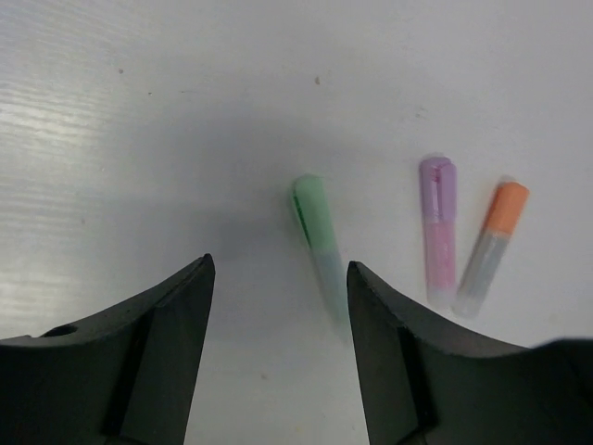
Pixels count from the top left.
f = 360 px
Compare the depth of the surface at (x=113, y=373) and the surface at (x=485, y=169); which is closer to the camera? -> The surface at (x=113, y=373).
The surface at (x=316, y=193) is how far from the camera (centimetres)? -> Approximately 23.0 cm.
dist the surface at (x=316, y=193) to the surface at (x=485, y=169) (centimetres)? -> Approximately 15.7 cm.
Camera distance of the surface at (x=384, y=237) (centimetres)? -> Approximately 26.4 cm.
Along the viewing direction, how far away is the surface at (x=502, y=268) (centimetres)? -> Approximately 32.5 cm.
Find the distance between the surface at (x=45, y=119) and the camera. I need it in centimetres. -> Approximately 16.9 cm.
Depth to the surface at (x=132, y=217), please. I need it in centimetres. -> Approximately 19.3 cm.
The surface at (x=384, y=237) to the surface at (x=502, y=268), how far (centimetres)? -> Approximately 14.1 cm.
